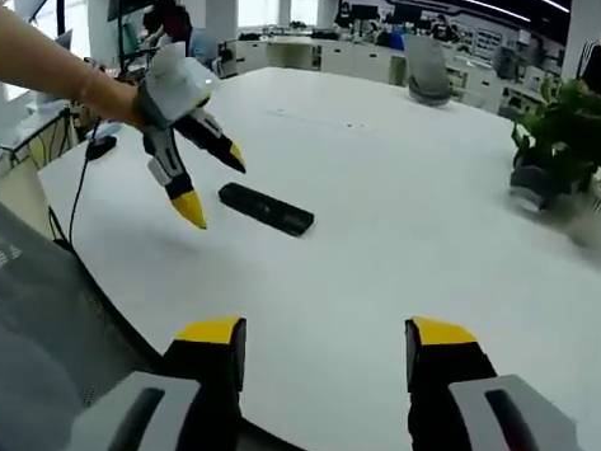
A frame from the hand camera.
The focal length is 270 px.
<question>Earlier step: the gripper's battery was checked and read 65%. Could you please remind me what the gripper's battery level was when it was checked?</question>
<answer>65%</answer>
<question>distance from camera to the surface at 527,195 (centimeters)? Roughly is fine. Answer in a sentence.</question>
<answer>The camera depth at the surface at 527,195 is 36 centimeters.</answer>
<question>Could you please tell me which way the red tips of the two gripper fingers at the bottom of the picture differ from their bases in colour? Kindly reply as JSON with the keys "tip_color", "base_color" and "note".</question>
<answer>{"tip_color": "yellow", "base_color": "black and grey", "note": "The tips are yellow, not red."}</answer>
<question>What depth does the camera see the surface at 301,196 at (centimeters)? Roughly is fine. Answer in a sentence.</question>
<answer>The z-distance from the camera to the surface at 301,196 is 41 centimeters.</answer>
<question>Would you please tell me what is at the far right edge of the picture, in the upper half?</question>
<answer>A leafy green plant</answer>
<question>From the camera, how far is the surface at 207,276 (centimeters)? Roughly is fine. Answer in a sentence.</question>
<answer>The surface at 207,276 has a depth from the camera of 30 centimeters.</answer>
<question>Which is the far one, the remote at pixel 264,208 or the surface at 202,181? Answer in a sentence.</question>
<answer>Seen from the camera, of the remote at pixel 264,208 and the surface at 202,181 the further one is the surface at 202,181.</answer>
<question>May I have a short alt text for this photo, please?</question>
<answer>Gripper view of a dark object on a white office table</answer>
